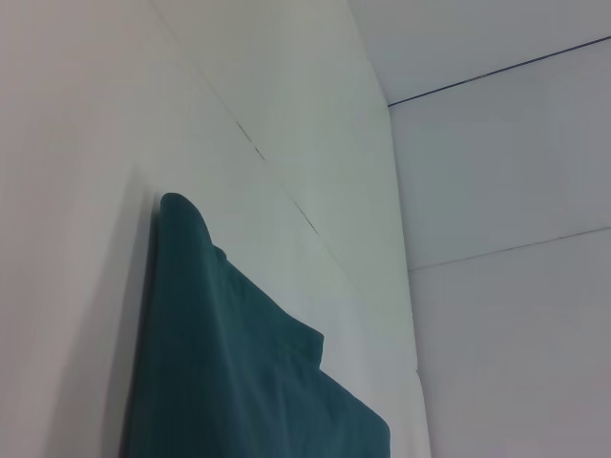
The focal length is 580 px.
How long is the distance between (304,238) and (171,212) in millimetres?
245

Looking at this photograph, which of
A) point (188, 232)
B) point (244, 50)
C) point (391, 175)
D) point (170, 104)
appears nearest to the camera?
point (188, 232)

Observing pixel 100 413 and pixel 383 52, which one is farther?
pixel 383 52

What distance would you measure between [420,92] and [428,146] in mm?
128

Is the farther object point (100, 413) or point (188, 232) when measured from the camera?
point (188, 232)

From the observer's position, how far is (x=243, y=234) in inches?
15.95

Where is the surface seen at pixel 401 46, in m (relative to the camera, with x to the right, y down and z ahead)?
(0.189, -0.348, 1.086)

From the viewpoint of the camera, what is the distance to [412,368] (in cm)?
87.9

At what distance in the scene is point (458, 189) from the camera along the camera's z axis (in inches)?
41.85

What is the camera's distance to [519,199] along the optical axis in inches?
39.59

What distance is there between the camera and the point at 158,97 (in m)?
0.336

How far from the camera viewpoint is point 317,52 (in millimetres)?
739

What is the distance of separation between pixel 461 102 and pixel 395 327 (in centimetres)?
53.9

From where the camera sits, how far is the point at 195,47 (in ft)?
1.307

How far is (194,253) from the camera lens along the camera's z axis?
28.7 cm

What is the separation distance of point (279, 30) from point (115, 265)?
0.408 metres

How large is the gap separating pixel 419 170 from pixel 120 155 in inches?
35.17

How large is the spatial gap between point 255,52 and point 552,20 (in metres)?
0.757

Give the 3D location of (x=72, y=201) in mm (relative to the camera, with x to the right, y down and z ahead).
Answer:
(-96, -13, 247)

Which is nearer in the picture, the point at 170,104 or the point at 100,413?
the point at 100,413

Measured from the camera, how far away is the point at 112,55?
301mm

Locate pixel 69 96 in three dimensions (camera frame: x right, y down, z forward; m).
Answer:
(-0.102, -0.061, 0.261)

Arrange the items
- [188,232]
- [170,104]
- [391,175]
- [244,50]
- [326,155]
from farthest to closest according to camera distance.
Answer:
[391,175], [326,155], [244,50], [170,104], [188,232]
